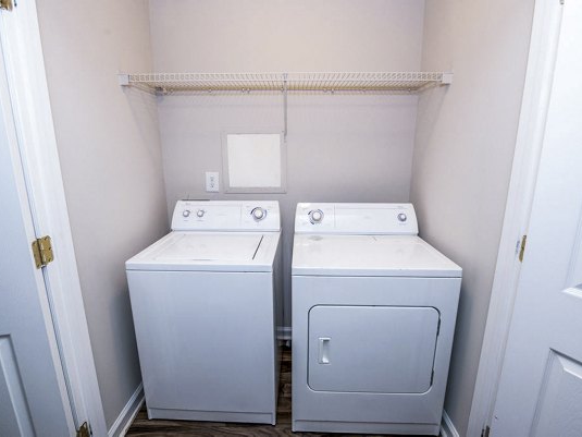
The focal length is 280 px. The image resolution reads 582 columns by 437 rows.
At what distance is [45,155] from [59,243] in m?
0.33

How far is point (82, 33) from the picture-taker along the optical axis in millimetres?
1189

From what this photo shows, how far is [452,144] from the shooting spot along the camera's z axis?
4.78ft

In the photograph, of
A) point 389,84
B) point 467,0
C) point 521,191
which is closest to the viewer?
point 521,191

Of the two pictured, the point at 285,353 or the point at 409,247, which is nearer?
the point at 409,247

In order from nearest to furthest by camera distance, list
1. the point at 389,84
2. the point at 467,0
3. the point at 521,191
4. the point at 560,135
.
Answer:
the point at 560,135 → the point at 521,191 → the point at 467,0 → the point at 389,84

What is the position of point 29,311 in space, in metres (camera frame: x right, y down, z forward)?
(-0.94, 0.33, 0.96)

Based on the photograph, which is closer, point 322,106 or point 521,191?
point 521,191

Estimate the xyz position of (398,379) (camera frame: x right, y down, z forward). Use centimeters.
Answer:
(53, 79, 137)

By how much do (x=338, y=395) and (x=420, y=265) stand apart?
78cm

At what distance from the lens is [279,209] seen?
1.82 metres

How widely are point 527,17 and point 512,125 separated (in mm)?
353

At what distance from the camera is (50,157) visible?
0.99m

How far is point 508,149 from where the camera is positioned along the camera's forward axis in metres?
1.06

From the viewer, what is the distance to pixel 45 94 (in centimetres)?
96

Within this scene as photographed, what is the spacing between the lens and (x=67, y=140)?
3.61 feet

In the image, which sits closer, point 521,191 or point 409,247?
point 521,191

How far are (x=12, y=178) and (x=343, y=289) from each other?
129 centimetres

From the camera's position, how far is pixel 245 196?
2.04 meters

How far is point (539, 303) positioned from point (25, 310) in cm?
175

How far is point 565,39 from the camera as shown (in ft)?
2.66

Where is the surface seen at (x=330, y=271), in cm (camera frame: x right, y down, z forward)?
(17, 24, 124)

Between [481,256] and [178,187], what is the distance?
1884 millimetres
